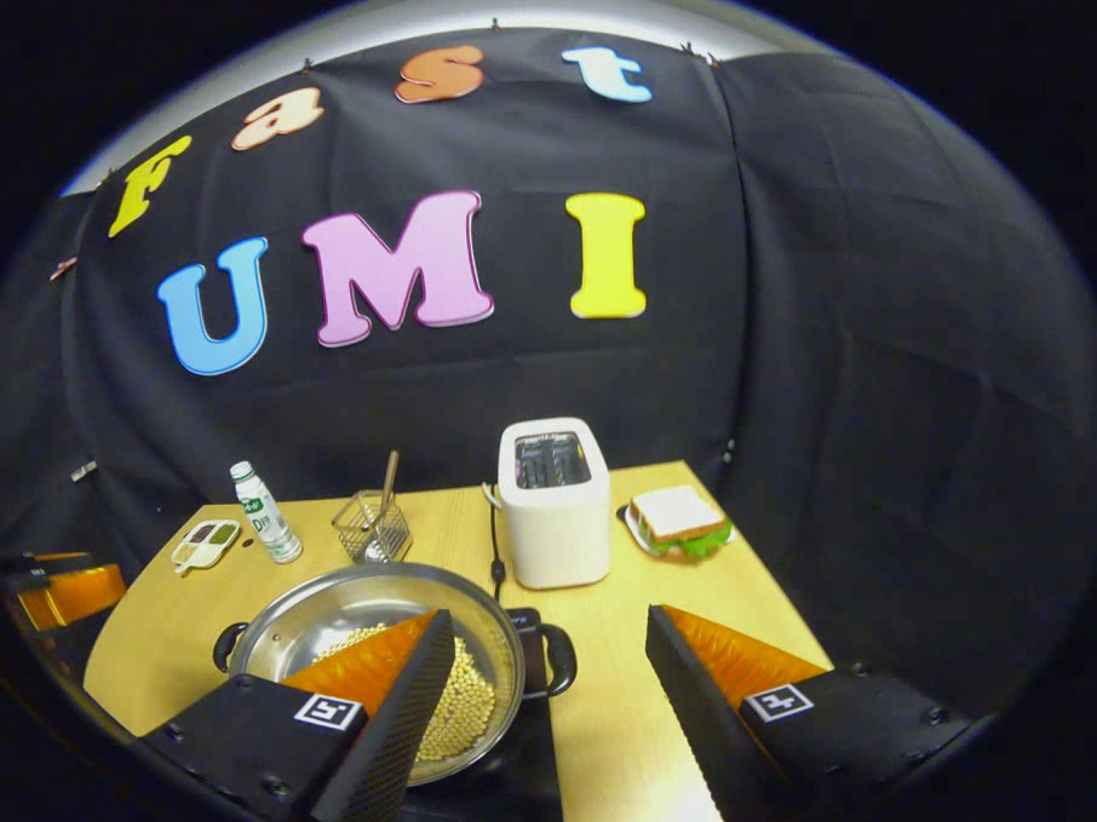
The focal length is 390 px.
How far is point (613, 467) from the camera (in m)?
0.947
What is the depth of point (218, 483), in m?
0.750
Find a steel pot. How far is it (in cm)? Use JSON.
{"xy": [337, 605], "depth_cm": 34.0}
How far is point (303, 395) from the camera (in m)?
0.743
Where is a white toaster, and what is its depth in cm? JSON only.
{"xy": [553, 503], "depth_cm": 40.4}
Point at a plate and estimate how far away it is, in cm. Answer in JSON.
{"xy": [638, 538], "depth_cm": 52.4}
